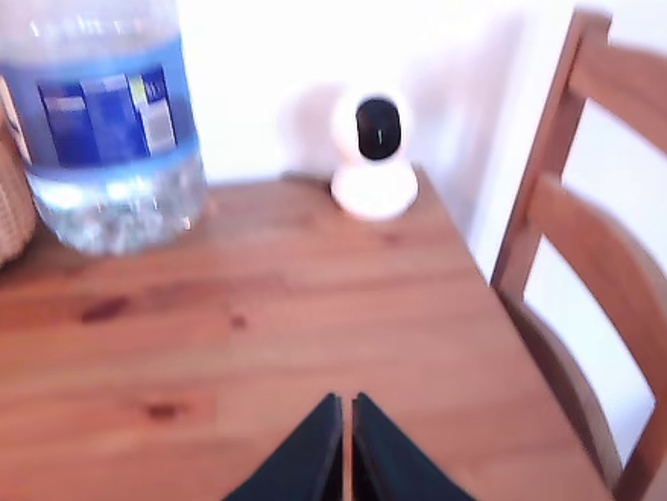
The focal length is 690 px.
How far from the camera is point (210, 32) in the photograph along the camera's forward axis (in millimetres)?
694

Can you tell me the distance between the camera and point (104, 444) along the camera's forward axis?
0.441 meters

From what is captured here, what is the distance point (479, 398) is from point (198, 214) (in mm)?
359

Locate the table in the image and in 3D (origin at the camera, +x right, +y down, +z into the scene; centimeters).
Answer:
[219, 359], at (-8.5, 8.1, 51.0)

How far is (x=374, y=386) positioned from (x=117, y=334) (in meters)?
0.212

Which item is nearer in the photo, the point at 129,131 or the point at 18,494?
the point at 18,494

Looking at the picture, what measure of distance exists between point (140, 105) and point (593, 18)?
0.411 metres

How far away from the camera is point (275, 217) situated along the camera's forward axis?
27.90 inches

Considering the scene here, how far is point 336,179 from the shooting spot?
716 mm

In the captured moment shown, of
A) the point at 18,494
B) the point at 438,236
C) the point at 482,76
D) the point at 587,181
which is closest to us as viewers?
the point at 18,494

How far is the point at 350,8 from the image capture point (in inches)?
27.48

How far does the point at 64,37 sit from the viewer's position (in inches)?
21.76

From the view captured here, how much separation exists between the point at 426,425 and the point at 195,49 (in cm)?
45.4

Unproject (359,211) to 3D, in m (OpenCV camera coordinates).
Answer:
(0.026, -0.039, 0.698)

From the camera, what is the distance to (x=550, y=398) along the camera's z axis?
18.12 inches

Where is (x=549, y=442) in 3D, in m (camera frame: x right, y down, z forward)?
(0.135, 0.120, 0.426)

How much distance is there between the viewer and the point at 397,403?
46.1cm

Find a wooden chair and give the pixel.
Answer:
(660, 252)

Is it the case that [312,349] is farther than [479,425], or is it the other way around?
[312,349]
